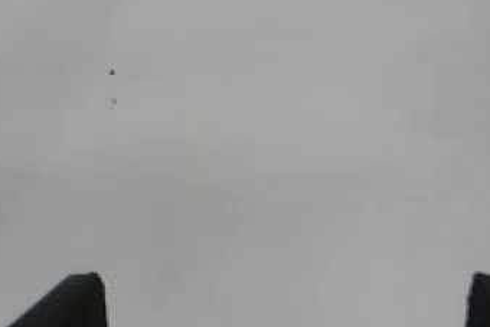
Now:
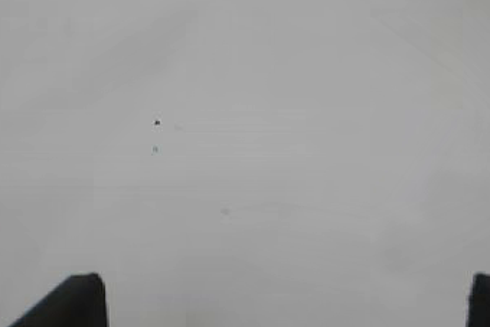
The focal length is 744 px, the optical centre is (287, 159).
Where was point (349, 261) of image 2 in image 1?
[310, 202]
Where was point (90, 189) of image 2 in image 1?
[53, 148]
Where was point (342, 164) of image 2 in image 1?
[298, 105]
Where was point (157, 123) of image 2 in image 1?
[112, 72]
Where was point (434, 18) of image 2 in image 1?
out of view
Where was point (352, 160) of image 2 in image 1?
[307, 99]
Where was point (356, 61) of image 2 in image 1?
out of view
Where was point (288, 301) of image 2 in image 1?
[256, 246]
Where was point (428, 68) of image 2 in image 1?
out of view
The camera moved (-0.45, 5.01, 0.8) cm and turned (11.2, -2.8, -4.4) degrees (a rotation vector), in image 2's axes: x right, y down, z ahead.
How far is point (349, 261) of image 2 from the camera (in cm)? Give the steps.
Match in image 1: (310, 202)
Lens distortion: small
With the camera's turn undone = (310, 202) rotated by (-11.2, 2.8, 4.4) degrees = (339, 355)
Parallax in y = 355 − 261 = 94 px
Pixels from centre = 355 − 159 = 196 px
Depth = (focal length × move down − pixels from centre × move ahead) / parallax = (744 × 5.01 − 196 × 0.8) / 94 = (3727.44 − 156.8) / 94 = 3570.64 / 94 = 38.0 cm
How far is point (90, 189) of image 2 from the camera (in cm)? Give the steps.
Match in image 1: (53, 148)
Lens distortion: small
With the camera's turn undone = (53, 148) rotated by (-11.2, 2.8, 4.4) degrees = (85, 277)
Parallax in y = 277 − 189 = 88 px
Pixels from centre = 277 − 159 = 118 px
Depth = (focal length × move down − pixels from centre × move ahead) / parallax = (744 × 5.01 − 118 × 0.8) / 88 = (3727.44 − 94.4) / 88 = 3633.04 / 88 = 41.3 cm
